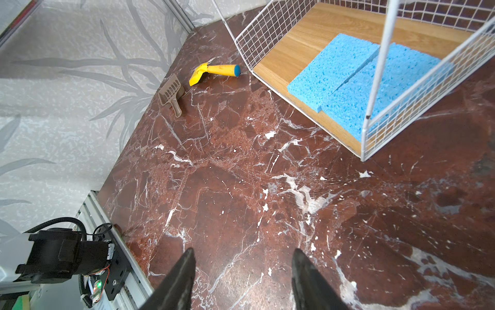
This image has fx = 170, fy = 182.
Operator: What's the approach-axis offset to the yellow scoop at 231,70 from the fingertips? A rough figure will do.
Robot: 0.41 m or so.
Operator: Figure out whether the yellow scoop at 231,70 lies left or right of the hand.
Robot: My answer: left.
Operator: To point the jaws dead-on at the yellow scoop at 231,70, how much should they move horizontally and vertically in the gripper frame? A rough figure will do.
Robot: Shift 0.02 m left and 0.07 m up.
